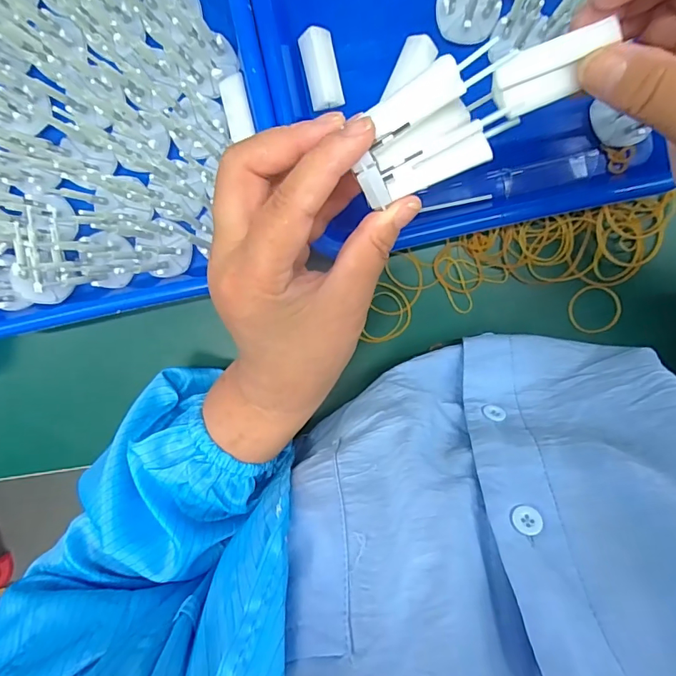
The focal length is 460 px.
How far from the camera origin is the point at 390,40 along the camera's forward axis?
29.8cm

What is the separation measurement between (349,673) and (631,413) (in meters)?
0.174

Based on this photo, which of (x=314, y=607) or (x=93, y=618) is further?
(x=93, y=618)

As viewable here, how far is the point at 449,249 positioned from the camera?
31.3 cm

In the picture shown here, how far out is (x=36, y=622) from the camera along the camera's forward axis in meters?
0.244

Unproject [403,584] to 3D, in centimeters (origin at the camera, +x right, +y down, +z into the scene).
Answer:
(2.5, 9.4, 17.6)

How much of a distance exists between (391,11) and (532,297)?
0.208 m

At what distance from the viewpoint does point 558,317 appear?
31.8cm

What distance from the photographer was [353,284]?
20.4 cm

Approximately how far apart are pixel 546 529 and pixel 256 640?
124 millimetres

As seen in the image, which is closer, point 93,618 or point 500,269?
point 93,618

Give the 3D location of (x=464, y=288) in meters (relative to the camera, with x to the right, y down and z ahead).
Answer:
(0.087, -0.034, 0.318)

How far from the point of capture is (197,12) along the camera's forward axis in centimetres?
30.1

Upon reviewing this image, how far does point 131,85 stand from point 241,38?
82mm

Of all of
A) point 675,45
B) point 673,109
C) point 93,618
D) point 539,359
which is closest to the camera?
point 673,109

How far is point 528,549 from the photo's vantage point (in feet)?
0.617

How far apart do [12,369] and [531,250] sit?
39.4 centimetres

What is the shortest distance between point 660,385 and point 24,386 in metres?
0.425

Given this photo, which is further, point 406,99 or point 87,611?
point 87,611

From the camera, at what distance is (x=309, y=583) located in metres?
0.185

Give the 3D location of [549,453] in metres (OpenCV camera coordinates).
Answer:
(0.101, 0.055, 0.220)

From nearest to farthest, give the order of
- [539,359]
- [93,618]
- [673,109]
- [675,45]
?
[673,109], [675,45], [93,618], [539,359]

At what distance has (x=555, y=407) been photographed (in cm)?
25.8
